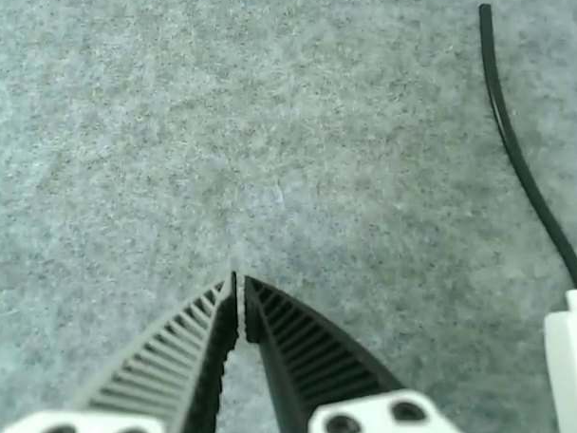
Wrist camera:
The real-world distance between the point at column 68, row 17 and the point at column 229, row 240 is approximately 5.1 inches.
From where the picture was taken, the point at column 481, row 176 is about 7.3 inches away.
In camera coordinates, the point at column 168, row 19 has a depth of 7.7 inches.
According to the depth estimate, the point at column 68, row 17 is 7.7 inches from the camera.
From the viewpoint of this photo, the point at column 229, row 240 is 6.9 inches away.
